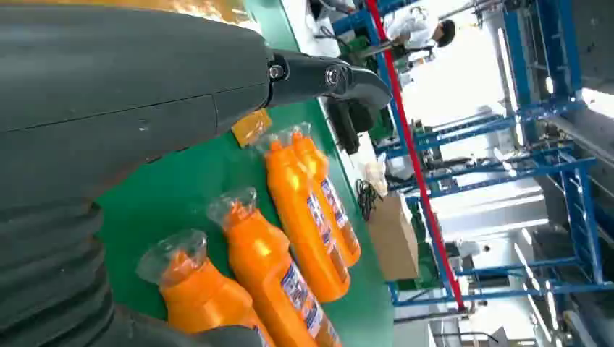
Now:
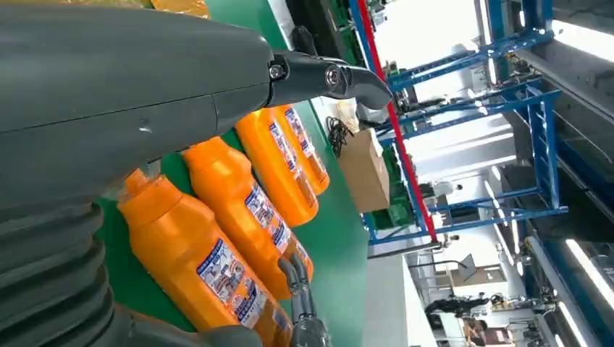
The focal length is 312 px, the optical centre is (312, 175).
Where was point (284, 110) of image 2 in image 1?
[320, 181]
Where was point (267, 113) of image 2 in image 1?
[305, 185]
